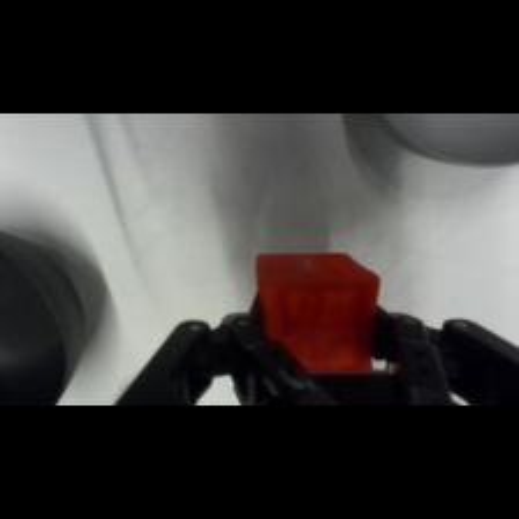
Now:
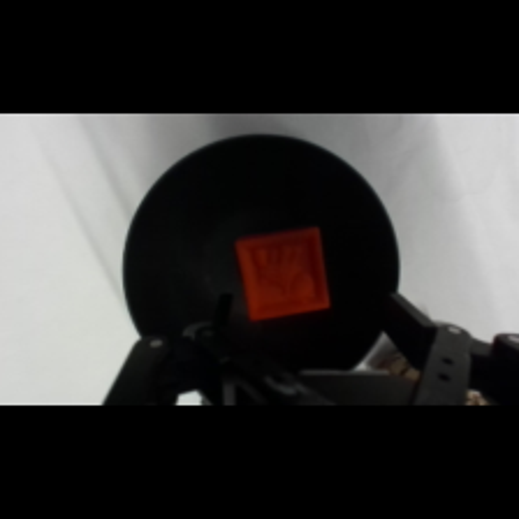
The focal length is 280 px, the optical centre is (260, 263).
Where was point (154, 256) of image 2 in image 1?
out of view
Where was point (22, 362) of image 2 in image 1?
out of view
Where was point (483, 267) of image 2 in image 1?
hidden
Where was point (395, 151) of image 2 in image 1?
[144, 231]
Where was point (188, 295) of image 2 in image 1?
out of view
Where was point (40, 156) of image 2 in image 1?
out of view
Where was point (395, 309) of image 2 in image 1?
on the gripper
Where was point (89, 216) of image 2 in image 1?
out of view
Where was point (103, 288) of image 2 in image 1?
out of view
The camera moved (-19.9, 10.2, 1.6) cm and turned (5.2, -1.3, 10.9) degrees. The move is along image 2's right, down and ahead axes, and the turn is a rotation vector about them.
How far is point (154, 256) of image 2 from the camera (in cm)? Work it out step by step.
In image 1: out of view, so can't triangulate
Depth ≈ 20.0 cm
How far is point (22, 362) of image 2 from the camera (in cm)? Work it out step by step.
In image 1: out of view, so can't triangulate
Depth ≈ 25.5 cm
